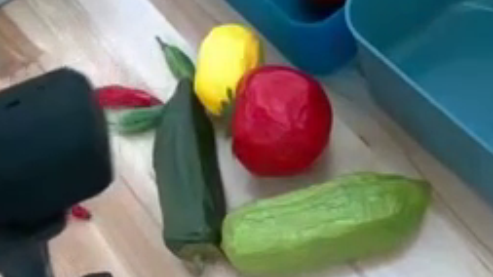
> If a tape measure were stretched from the red fruit near (279, 116) to the dark zucchini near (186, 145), which way would it unroll in the image, left or right?
left
> In this frame rotated by 180 degrees, is the red fruit near (279, 116) to the right or left of the dark zucchini?
left
> If the image were rotated a full 360 degrees, which side would the teal bin near (449, 4) be on, right or left?
right
> Rotate the picture 90 degrees anticlockwise: which edge, bottom or top, is the teal bin near (449, 4) now closer to?
top
